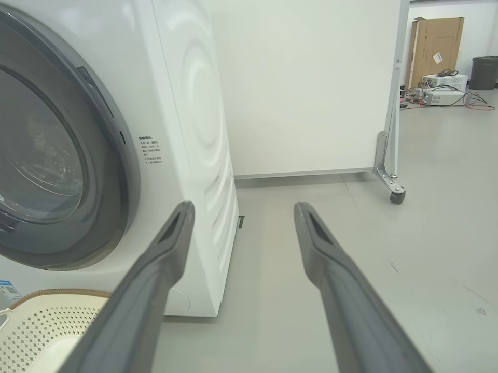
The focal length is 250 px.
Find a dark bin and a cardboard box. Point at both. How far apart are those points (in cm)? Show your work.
Dark bin: at (486, 65), depth ≈ 206.4 cm
Cardboard box: at (436, 32), depth ≈ 212.4 cm
Offset in the image plane ≈ 51.6 cm
Depth offset = 212.4 - 206.4 = 6.0 cm
Total distance = sqrt(offset in the image plane^2 + depth offset^2) = sqrt(51.6^2 + 6.0^2) = 51.9 cm
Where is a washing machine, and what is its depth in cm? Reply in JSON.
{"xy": [62, 123], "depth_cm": 37.6}
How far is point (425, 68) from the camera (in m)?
2.268
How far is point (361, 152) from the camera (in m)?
1.010
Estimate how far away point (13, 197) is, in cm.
51.8
